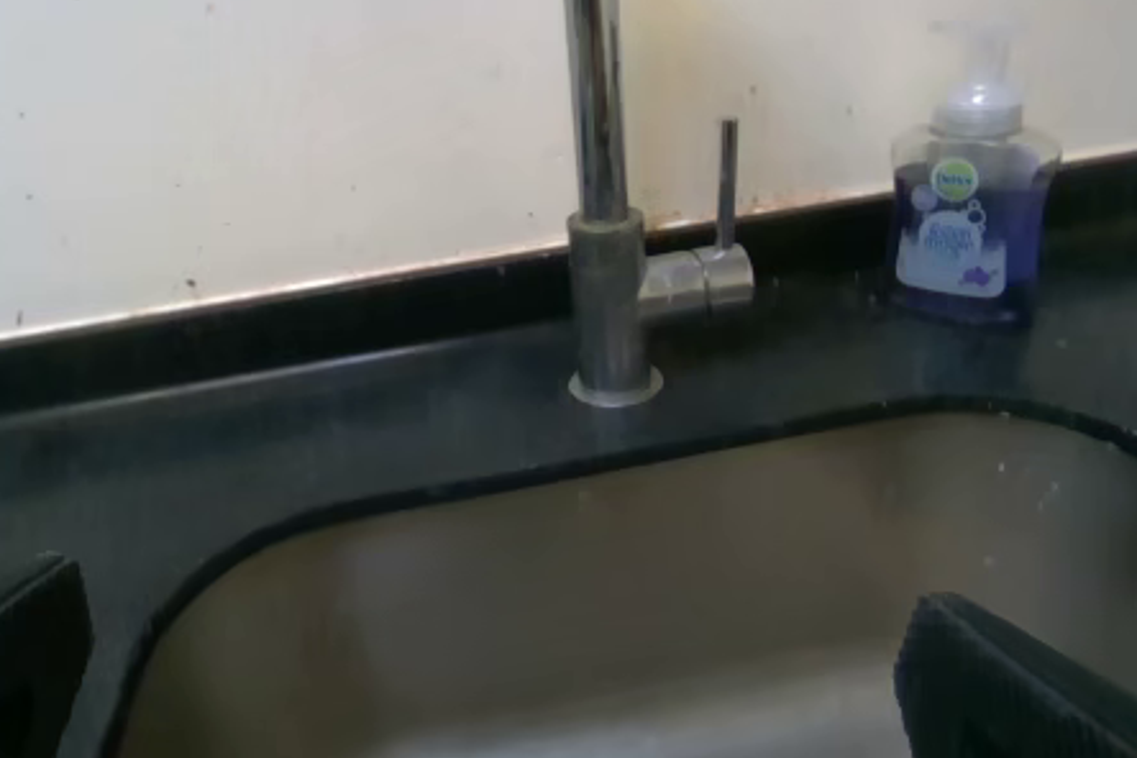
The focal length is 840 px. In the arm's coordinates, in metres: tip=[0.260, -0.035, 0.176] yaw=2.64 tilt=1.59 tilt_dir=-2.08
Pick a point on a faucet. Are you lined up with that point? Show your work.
Faucet: pixel (580, 113)
Where the gripper would land if lowered vertically: below the picture
Error right in the picture ≈ 0.032 m
Error up in the picture ≈ 0.322 m
Picture right, in the arm's axes = (cos(yaw), sin(yaw)) = (cos(2.64), sin(2.64)) = (-0.877, 0.481)
Picture up, in the arm's axes = (-sin(yaw), cos(yaw)) = (-0.481, -0.877)
Move = error right × picture right + error up × picture up = 0.032 × (-0.877, 0.481) + 0.322 × (-0.481, -0.877) = (-0.183, -0.267) m
Target = tip + move = (0.260, -0.035) + (-0.183, -0.267) = (0.077, -0.302) m
Length of the move = √((-0.183)² + (-0.267)²) = 0.324 m
Lined up (within 0.02 m)? 0.324 ≥ 0.02, so no
